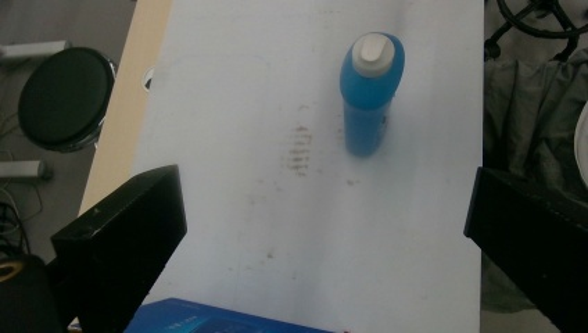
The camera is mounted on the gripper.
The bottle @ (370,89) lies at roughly 24.9 cm from the camera.
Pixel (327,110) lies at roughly 43.5 cm from the camera.
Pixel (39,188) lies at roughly 137.4 cm from the camera.
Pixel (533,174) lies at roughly 47.8 cm from the camera.
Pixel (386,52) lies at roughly 22.9 cm from the camera.
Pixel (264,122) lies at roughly 45.0 cm from the camera.
